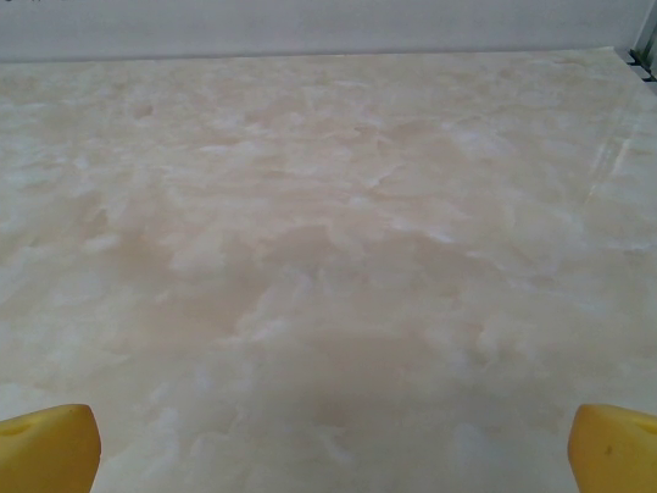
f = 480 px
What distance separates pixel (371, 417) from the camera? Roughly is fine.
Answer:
Approx. 7 in
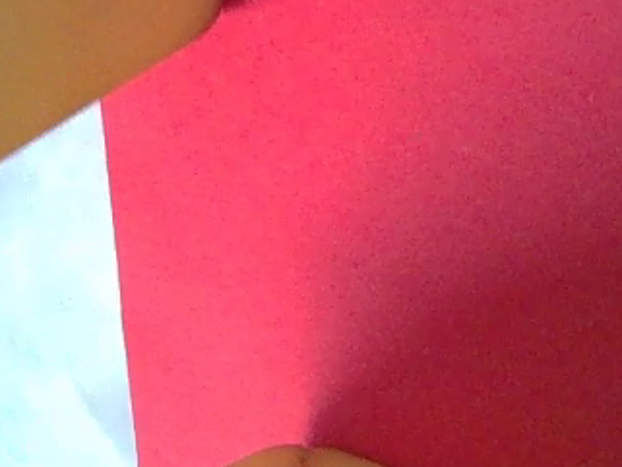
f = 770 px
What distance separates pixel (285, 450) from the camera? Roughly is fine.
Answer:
Approx. 4 in
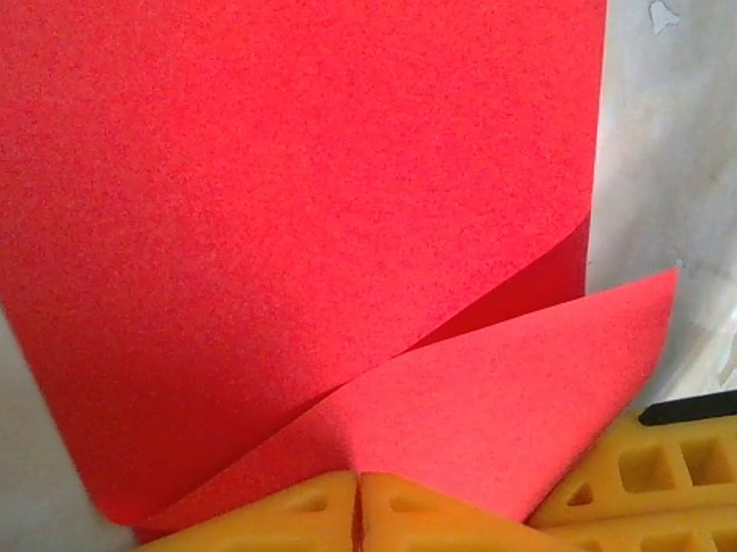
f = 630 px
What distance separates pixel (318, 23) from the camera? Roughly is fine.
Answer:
Approx. 3 in
